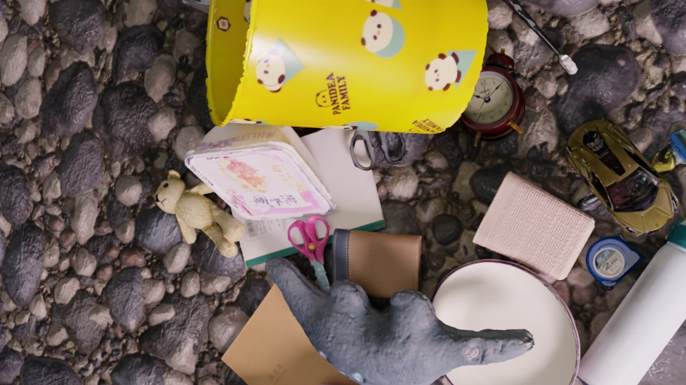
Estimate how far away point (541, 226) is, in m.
0.72
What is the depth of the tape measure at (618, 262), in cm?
77.3
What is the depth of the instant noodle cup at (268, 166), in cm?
81.8
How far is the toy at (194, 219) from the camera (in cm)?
90.6
